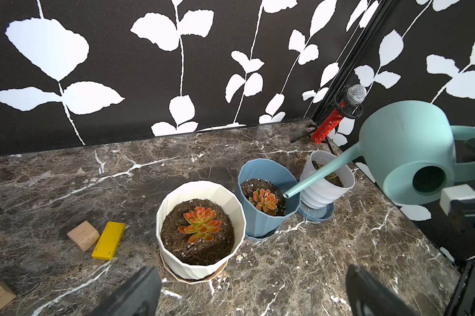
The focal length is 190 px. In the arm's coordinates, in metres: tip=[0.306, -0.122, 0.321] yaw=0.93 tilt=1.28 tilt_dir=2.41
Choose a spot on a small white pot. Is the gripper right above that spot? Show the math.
Small white pot: pixel (193, 190)
Going straight down, the gripper lands: below the picture
Offset right in the picture ~ -0.053 m
Offset up in the picture ~ 0.186 m
Picture right, in the arm's axes = (cos(yaw), sin(yaw)) = (cos(0.93), sin(0.93)) = (0.598, 0.802)
Picture up, in the arm's axes = (-sin(yaw), cos(yaw)) = (-0.802, 0.598)
Move = offset right * picture right + offset up * picture up = -0.053 * (0.598, 0.802) + 0.186 * (-0.802, 0.598) = (-0.181, 0.069) m
New position = tip + move = (0.306, -0.122) + (-0.181, 0.069) = (0.125, -0.053) m
Distance to move = sqrt((-0.181)**2 + 0.069**2) = 0.194 m
Lined up (within 0.02 m)? 0.194 >= 0.02, so no
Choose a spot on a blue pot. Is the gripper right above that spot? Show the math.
Blue pot: pixel (260, 168)
Going straight down, the gripper lands: below the picture
Offset right in the picture ~ 0.078 m
Offset up in the picture ~ 0.280 m
Picture right, in the arm's axes = (cos(yaw), sin(yaw)) = (cos(0.93), sin(0.93)) = (0.598, 0.802)
Picture up, in the arm's axes = (-sin(yaw), cos(yaw)) = (-0.802, 0.598)
Move = offset right * picture right + offset up * picture up = 0.078 * (0.598, 0.802) + 0.280 * (-0.802, 0.598) = (-0.178, 0.230) m
New position = tip + move = (0.306, -0.122) + (-0.178, 0.230) = (0.128, 0.108) m
Distance to move = sqrt((-0.178)**2 + 0.230**2) = 0.291 m
Lined up (within 0.02 m)? 0.291 >= 0.02, so no
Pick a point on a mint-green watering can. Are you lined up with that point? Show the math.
Mint-green watering can: pixel (404, 145)
Going straight down, the gripper lands: below the picture
Offset right in the picture ~ 0.254 m
Offset up in the picture ~ 0.203 m
Picture right, in the arm's axes = (cos(yaw), sin(yaw)) = (cos(0.93), sin(0.93)) = (0.598, 0.802)
Picture up, in the arm's axes = (-sin(yaw), cos(yaw)) = (-0.802, 0.598)
Move = offset right * picture right + offset up * picture up = 0.254 * (0.598, 0.802) + 0.203 * (-0.802, 0.598) = (-0.011, 0.325) m
New position = tip + move = (0.306, -0.122) + (-0.011, 0.325) = (0.295, 0.203) m
Distance to move = sqrt((-0.011)**2 + 0.325**2) = 0.325 m
Lined up (within 0.02 m)? 0.325 >= 0.02, so no
